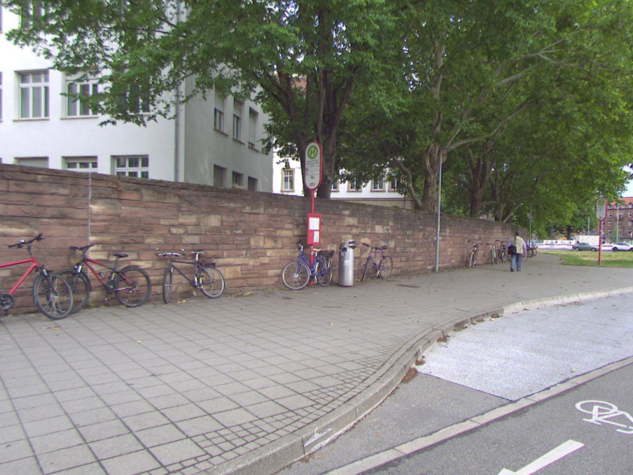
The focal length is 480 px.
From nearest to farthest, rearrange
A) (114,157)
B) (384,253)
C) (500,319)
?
1. (500,319)
2. (384,253)
3. (114,157)

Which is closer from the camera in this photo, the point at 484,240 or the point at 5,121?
the point at 5,121

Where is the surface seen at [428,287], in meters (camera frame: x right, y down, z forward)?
(2.96, 1.26, 12.60)

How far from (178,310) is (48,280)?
2.00m

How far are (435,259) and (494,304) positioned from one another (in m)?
8.40

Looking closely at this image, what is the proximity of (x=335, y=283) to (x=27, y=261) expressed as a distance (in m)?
7.50

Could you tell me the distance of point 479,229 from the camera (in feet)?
74.8

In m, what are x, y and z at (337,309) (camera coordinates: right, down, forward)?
(0.39, 1.28, 8.91)

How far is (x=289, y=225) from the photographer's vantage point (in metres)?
12.0

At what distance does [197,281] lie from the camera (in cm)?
973

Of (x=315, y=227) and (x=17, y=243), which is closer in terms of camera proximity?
(x=17, y=243)

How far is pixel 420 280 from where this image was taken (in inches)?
567

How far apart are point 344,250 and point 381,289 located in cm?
167

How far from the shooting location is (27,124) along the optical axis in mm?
20419

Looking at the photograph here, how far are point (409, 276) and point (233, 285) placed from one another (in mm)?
6472

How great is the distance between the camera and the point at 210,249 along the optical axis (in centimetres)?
1028

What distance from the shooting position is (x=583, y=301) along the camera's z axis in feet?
39.5

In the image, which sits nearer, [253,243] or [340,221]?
[253,243]

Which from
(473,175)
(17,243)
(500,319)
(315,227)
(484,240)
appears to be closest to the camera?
(17,243)

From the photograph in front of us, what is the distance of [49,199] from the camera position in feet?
25.9

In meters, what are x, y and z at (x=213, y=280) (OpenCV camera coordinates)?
(-2.17, 0.87, 10.27)

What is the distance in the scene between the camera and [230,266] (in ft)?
35.1

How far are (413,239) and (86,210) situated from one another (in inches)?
449
